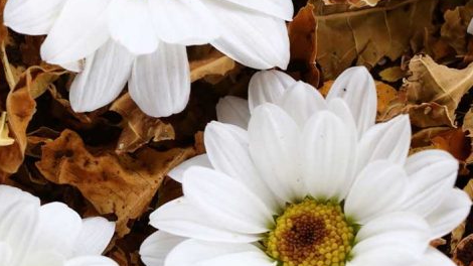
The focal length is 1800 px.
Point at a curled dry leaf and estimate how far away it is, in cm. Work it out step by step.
Location: (109, 174)
Edges: (36, 162), (159, 184)
Size in the image = sqrt((159 - 36)**2 + (184 - 162)**2) = 125 px
Physical size ~ 2.3 cm
Depth = focal length * physical size / size in the image = 1800 * 2.3 / 125 = 33.1 cm
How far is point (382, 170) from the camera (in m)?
0.31
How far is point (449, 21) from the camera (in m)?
0.34
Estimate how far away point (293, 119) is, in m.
0.32
